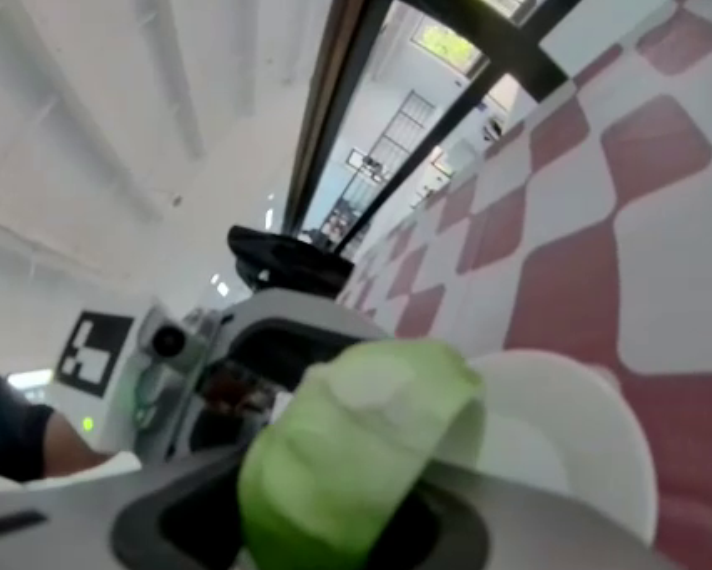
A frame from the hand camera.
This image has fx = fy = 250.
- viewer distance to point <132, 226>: 2.8 m
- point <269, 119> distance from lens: 4.3 m
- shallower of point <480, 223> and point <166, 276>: point <480, 223>
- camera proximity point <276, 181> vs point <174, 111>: point <174, 111>
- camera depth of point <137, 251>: 3.2 m
